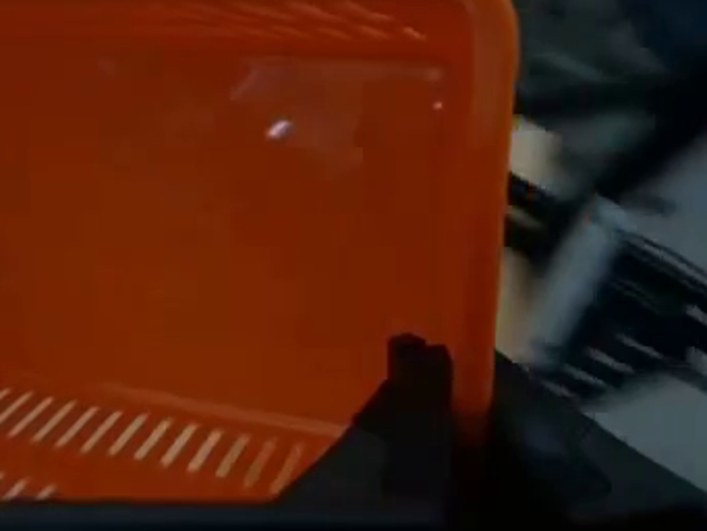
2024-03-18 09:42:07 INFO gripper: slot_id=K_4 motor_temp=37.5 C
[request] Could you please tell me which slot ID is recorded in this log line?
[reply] The slot ID is K_4.
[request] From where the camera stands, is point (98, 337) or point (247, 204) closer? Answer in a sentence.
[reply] Checking point (98, 337) against point (247, 204), the one with less depth is point (247, 204).
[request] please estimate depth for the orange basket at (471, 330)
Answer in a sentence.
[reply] The photo places the orange basket at (471, 330) at a depth of 8.3 centimeters.
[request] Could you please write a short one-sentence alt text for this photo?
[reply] A dim close-up of a plastic basket with slotted openings, beside a dark, blurry background.
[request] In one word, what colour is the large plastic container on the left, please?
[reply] Orange
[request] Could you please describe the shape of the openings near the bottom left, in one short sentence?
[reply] They are narrow, slanted, elongated slots set in a row.
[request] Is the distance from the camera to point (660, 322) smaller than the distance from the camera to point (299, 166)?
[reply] no
